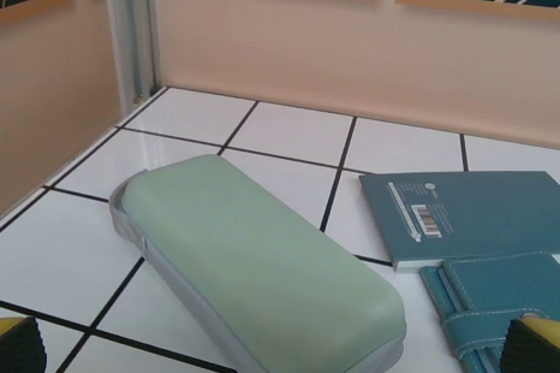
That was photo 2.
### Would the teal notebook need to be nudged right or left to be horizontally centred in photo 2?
left

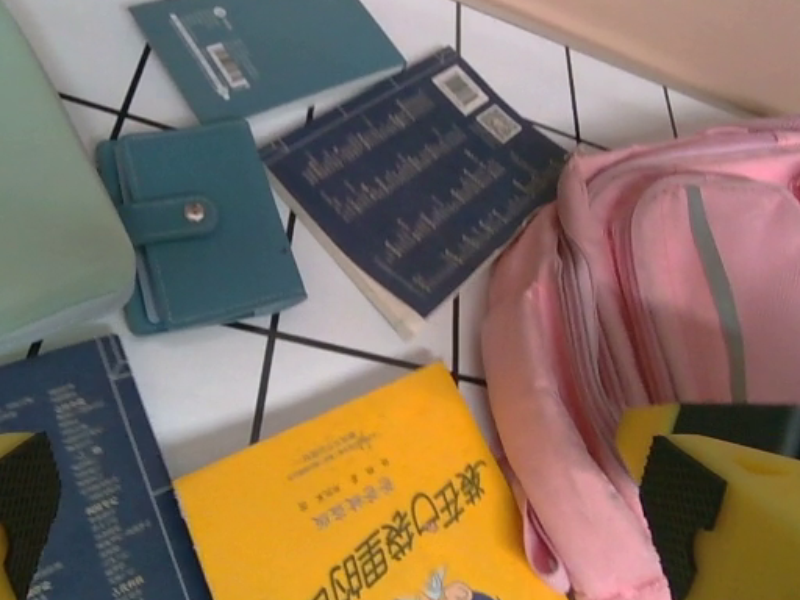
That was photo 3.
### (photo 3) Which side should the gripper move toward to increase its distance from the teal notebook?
right

